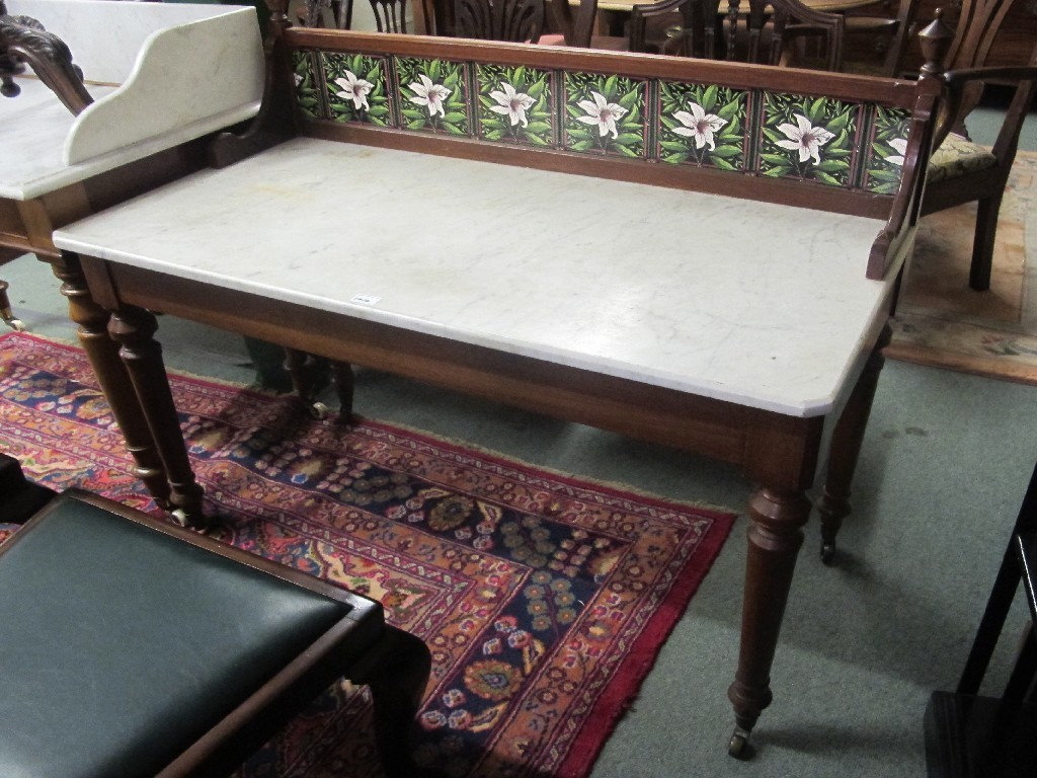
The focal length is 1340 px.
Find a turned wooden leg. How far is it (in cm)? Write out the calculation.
Location: (765, 603)
Opposite edges: (739, 757), (783, 490)
Span in the image = sqrt((783 - 739)^2 + (757 - 490)^2) = 271 px
Physical span ≈ 37.7 cm
Depth = focal length * physical span / span in the image = 1340 * 37.7 / 271 = 186.4 cm
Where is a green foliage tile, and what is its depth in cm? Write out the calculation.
Location: (808, 138)
Opposite edges: (762, 128), (854, 148)
Span in the image = sqrt((854 - 762)^2 + (148 - 128)^2) = 94 px
Physical span ≈ 14.6 cm
Depth = focal length * physical span / span in the image = 1340 * 14.6 / 94 = 208.1 cm
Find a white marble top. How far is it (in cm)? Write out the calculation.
Location: (527, 262)
Opposite edges: (60, 231), (881, 318)
Span in the image = sqrt((881 - 60)^2 + (318 - 231)^2) = 826 px
Physical span ≈ 122.6 cm
Depth = focal length * physical span / span in the image = 1340 * 122.6 / 826 = 198.9 cm
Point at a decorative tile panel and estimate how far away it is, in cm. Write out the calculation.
Location: (611, 117)
Opposite edges: (296, 79), (901, 149)
Span in the image = sqrt((901 - 296)^2 + (149 - 79)^2) = 609 px
Physical span ≈ 99.8 cm
Depth = focal length * physical span / span in the image = 1340 * 99.8 / 609 = 219.6 cm
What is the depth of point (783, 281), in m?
1.902
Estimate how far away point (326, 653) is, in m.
1.761
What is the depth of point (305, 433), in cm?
286.4
